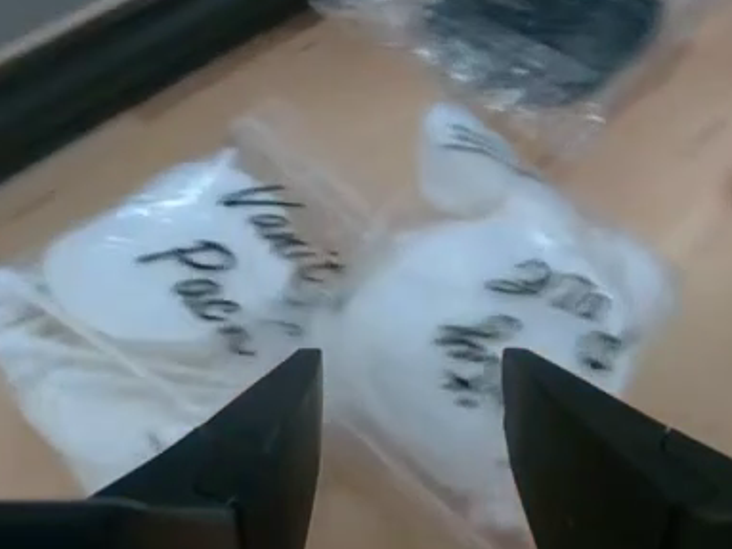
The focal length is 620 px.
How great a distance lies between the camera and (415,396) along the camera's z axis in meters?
0.124

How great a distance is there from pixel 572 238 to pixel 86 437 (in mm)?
115

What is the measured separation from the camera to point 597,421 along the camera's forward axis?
7.7 cm

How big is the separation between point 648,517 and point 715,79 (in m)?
0.208

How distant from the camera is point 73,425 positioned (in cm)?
12.8

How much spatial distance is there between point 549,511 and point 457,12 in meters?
0.175

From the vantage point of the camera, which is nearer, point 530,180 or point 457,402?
point 457,402

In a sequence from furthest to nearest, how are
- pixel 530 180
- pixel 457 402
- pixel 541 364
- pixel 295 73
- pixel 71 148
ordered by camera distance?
pixel 295 73 > pixel 71 148 > pixel 530 180 > pixel 457 402 > pixel 541 364

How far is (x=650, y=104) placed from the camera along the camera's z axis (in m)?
0.213

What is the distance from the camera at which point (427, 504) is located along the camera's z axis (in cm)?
14.9

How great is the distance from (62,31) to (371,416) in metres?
0.143

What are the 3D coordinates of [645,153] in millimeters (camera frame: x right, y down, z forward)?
(92, -40, 203)

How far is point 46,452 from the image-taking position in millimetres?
145

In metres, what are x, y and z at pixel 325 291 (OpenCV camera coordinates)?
(-0.010, 0.004, 0.153)

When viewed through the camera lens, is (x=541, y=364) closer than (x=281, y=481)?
No

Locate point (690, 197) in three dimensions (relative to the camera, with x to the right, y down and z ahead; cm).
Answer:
(10.4, -2.4, 19.7)

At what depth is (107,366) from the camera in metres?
0.131

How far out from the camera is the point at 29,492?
14.1 centimetres

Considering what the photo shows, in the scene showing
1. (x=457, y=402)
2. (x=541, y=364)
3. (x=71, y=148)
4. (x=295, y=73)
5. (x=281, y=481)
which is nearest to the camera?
(x=281, y=481)

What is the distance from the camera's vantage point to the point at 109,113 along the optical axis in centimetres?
18.6

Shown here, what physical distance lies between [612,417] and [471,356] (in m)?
0.048

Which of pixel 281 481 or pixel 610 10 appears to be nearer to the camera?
pixel 281 481
